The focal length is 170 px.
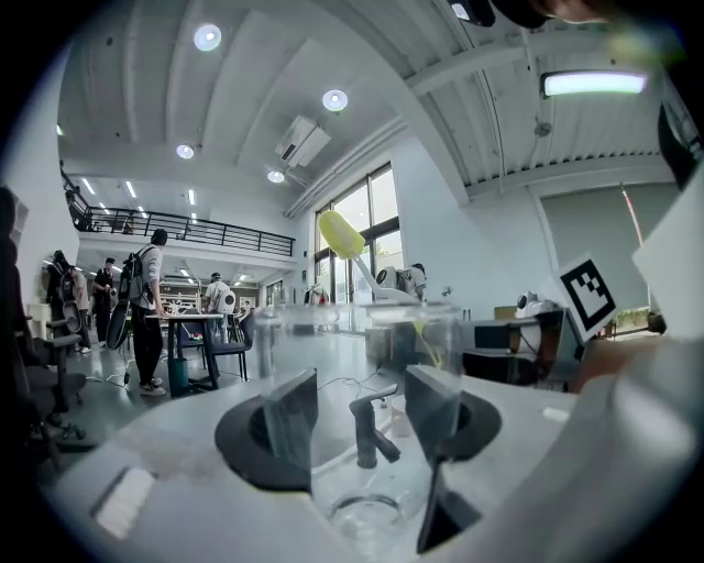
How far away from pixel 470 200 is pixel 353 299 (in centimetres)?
319.8

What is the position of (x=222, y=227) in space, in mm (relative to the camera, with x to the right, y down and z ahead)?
(-4288, -1895, 4298)

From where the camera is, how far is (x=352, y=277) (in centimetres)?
421.8

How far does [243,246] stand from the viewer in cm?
482.8

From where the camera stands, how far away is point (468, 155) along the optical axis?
4.857ft

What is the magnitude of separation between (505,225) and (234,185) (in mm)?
7238

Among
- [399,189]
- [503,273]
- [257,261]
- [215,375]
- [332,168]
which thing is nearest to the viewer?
[215,375]

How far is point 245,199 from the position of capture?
4753 millimetres

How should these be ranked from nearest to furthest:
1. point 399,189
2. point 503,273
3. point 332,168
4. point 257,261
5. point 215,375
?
point 215,375, point 503,273, point 399,189, point 332,168, point 257,261

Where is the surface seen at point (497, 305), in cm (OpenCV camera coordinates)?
(189.4, 25.6, 183.3)

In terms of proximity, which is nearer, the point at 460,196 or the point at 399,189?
the point at 460,196

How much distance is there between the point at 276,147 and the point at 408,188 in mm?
3715

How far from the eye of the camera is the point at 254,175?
185.12 inches

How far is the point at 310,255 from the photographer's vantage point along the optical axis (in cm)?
528.7

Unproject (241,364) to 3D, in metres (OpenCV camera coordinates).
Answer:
(-1.325, 0.903, 1.578)

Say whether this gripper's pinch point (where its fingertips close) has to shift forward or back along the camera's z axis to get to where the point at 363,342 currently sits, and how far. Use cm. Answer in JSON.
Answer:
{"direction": "back", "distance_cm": 4.9}

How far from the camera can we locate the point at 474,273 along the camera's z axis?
81.50 inches

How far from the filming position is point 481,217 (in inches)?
77.59

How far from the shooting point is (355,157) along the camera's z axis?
136.57 inches

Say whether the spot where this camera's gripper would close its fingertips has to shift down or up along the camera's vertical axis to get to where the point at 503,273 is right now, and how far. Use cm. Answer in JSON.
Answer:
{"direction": "up", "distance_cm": 22.6}

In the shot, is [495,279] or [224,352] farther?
[495,279]

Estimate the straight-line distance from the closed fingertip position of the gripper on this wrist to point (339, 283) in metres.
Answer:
4.45

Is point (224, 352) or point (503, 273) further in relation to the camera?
point (503, 273)

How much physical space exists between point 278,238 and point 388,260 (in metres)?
4.38

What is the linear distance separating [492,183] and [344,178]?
11.633ft

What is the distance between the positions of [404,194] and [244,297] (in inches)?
294.94

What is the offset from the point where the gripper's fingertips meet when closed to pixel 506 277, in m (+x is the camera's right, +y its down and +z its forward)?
(1.972, -0.166, 1.647)
